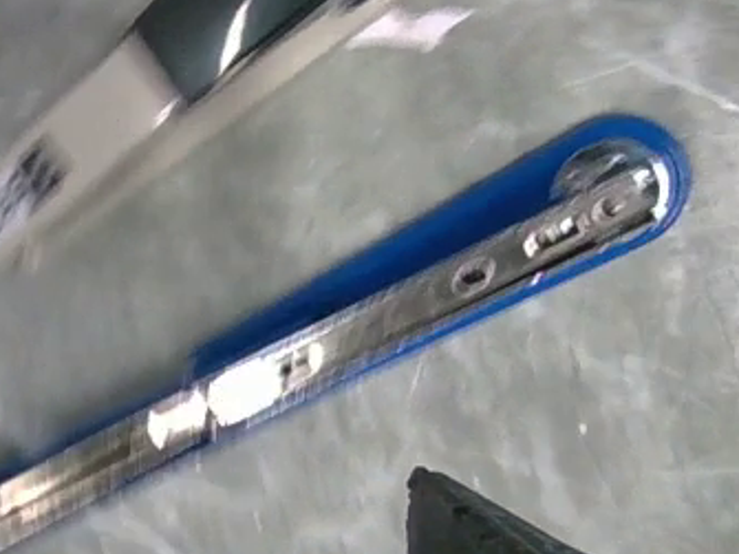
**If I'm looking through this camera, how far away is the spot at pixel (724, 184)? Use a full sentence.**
The depth of the spot at pixel (724, 184) is 288 mm.

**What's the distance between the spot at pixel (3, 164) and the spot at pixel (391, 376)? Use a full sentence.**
Measured in 3D, the distance from the spot at pixel (3, 164) to the spot at pixel (391, 376) is 135 mm.

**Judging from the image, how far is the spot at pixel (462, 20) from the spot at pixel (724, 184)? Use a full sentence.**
Going straight from the spot at pixel (462, 20) to the spot at pixel (724, 184) covers 84 mm.

